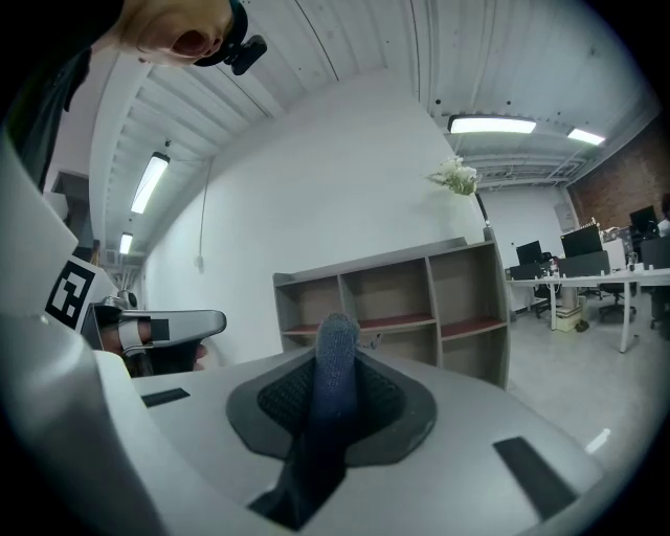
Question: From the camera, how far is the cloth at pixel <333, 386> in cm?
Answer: Approximately 7.9 cm.

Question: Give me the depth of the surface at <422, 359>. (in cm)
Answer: I'd say 55.1 cm.

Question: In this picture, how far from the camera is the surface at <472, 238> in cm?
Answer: Looks like 53.5 cm.

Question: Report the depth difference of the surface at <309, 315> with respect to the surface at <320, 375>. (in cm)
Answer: I'd say 65.5 cm.

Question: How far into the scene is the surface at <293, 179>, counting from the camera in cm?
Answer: About 85.4 cm from the camera.

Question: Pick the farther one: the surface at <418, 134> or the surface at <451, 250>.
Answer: The surface at <418, 134>, it's more distant.

